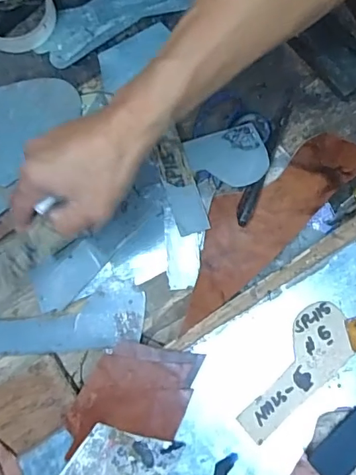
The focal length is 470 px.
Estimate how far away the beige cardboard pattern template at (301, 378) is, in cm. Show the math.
Opposite edges: (344, 315), (238, 422)
Physical size ≈ 12.8 cm
Apparent size = sqrt((344 - 238)^2 + (422 - 315)^2) = 151 px
Depth = focal length * physical size / apparent size = 470 * 12.8 / 151 = 39.8 cm
